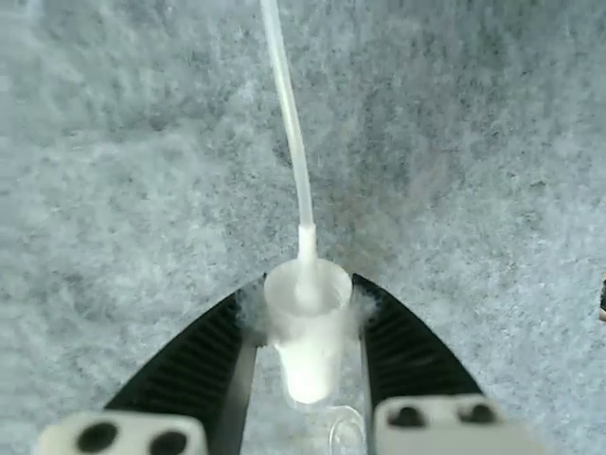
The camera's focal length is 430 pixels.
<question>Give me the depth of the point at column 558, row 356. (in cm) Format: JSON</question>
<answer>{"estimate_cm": 21}</answer>
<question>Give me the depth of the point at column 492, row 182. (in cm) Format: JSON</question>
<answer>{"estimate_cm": 16}</answer>
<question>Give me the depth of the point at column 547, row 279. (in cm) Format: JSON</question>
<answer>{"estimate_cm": 18}</answer>
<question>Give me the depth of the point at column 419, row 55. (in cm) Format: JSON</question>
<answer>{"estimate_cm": 13}</answer>
